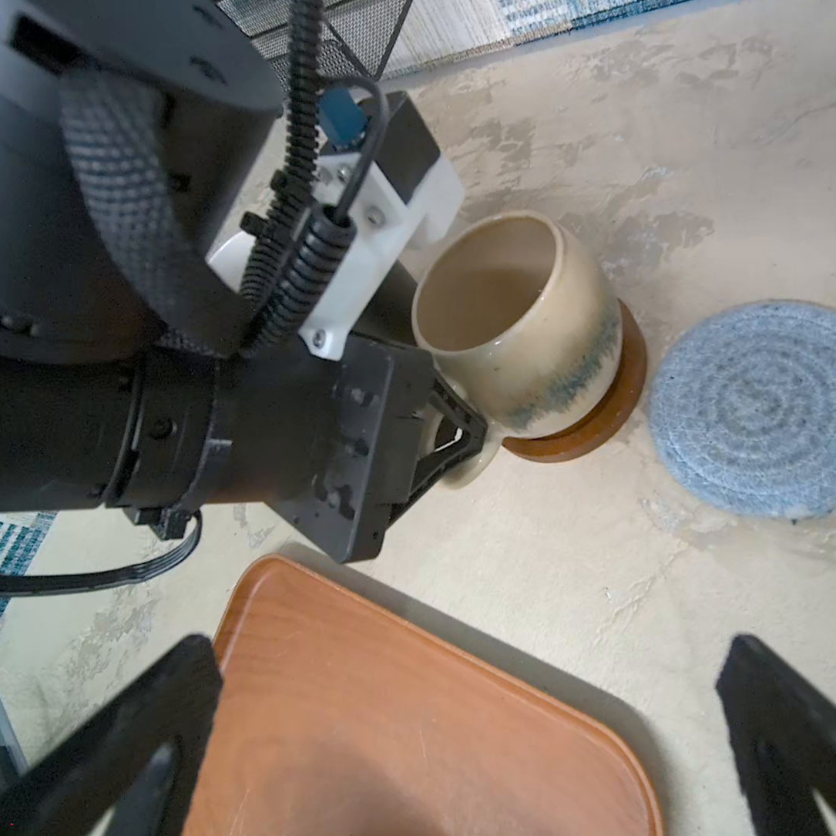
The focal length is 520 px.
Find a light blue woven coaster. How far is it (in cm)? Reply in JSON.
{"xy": [779, 407], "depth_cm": 24.8}
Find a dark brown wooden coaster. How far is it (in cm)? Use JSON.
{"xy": [622, 399], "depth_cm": 28.7}
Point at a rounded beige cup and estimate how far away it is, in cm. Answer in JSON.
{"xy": [526, 320], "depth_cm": 22.0}
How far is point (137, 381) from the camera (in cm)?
12.9
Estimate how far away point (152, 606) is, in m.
0.44
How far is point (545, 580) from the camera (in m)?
0.28
